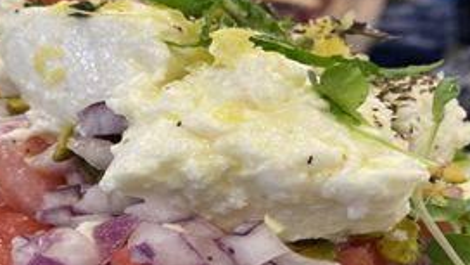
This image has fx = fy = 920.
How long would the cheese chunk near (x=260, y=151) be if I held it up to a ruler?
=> ~6.6 centimeters.
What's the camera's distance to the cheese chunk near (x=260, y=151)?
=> ~19.1 centimeters.
